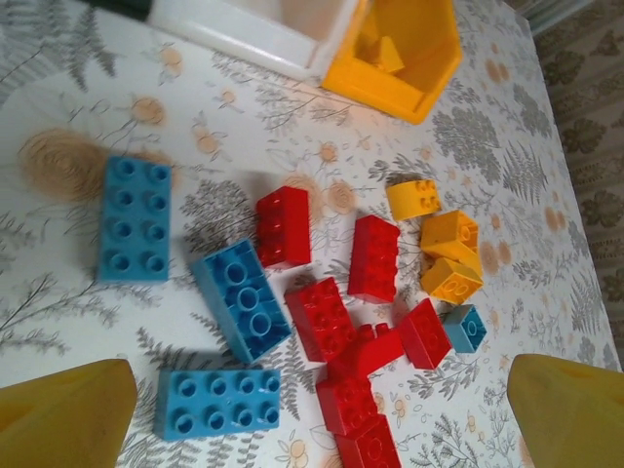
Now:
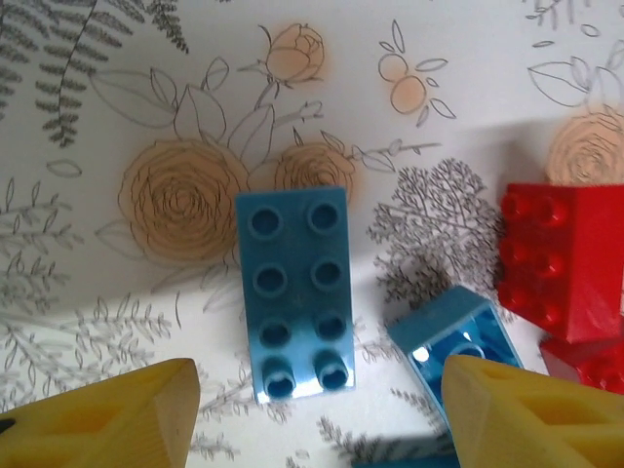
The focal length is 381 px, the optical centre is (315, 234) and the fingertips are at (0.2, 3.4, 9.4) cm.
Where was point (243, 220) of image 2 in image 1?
[112, 165]
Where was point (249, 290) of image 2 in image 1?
[109, 202]
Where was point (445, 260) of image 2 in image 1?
[226, 234]
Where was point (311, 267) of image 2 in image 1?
[149, 198]
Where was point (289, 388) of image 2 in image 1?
[125, 267]
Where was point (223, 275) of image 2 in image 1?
[83, 214]
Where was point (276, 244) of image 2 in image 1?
[131, 181]
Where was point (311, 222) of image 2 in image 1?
[152, 173]
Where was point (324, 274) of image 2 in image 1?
[156, 202]
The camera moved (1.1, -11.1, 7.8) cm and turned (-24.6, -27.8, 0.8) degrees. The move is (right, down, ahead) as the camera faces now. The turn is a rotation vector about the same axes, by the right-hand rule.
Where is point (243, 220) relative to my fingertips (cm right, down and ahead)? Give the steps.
In image 1: (112, 165)
Lens distortion: small
With the camera's turn undone = (112, 165) rotated by (24.6, 27.8, -0.8) degrees = (298, -8)
Shift in y = -8 - 220 = -228 px
Pixels from centre = -8 - 234 = -242 px
Depth = (focal length · move down - pixels from centre · move ahead) / shift = (381 · (-11.1) - (-242) · 7.8) / (-228) = (-4229.1 - (-1887.6)) / (-228) = -2341.5 / (-228) = 10.3 cm
Right of the camera = (x - centre x) · depth / focal length = (243 - 315) · 10.3 / 381 = -1.9 cm
Down from the camera = (y - centre y) · depth / focal length = (220 - 234) · 10.3 / 381 = -0.4 cm
From the fingertips = (right, down, depth) - fingertips = (-1.9, -0.4, 10.3) - (0.2, 3.4, 9.4) = (-2.1, -3.8, 0.9) cm
Would closing now pinch that exact spot? no
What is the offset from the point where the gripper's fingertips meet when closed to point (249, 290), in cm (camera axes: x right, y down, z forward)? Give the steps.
In image 1: (109, 202)
Lens distortion: small
With the camera's turn undone = (109, 202) rotated by (24.6, 27.8, -0.8) degrees = (300, 35)
Shift in y = 35 - 290 = -255 px
Pixels from centre = 35 - 234 = -199 px
Depth = (focal length · move down - pixels from centre · move ahead) / shift = (381 · (-11.1) - (-199) · 7.8) / (-255) = (-4229.1 - (-1552.2)) / (-255) = -2676.9 / (-255) = 10.5 cm
Right of the camera = (x - centre x) · depth / focal length = (249 - 315) · 10.5 / 381 = -1.8 cm
Down from the camera = (y - centre y) · depth / focal length = (290 - 234) · 10.5 / 381 = 1.5 cm
From the fingertips = (right, down, depth) - fingertips = (-1.8, 1.5, 10.5) - (0.2, 3.4, 9.4) = (-2.0, -1.9, 1.1) cm
Would closing now pinch that exact spot? no
